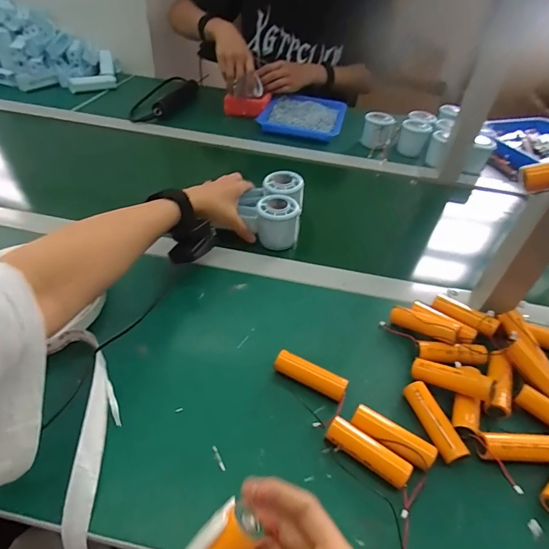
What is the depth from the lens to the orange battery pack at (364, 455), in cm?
32.2
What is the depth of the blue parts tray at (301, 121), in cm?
87.2
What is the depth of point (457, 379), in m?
0.354
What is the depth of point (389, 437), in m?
0.321
